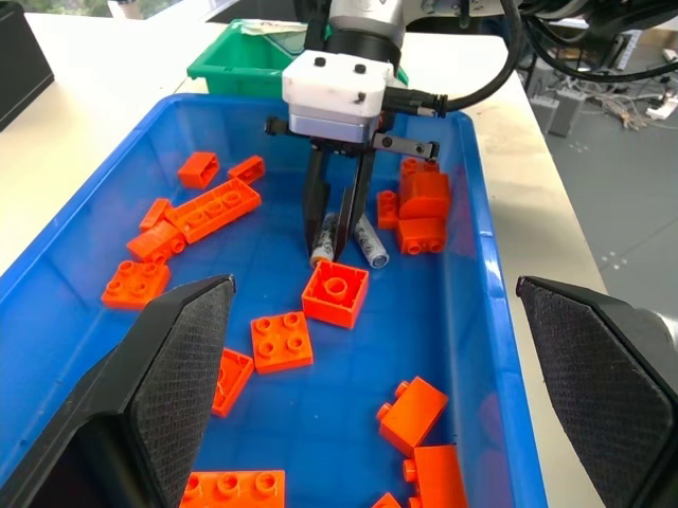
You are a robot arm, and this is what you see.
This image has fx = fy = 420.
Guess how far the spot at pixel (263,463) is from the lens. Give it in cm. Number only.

19.1

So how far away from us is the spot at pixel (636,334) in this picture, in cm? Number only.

6.7

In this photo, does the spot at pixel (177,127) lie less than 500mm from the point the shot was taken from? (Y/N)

Y.

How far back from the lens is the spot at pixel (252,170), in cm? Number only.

33.0

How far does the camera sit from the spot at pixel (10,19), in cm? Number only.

42.2

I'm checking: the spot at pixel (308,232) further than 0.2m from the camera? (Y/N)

Y.

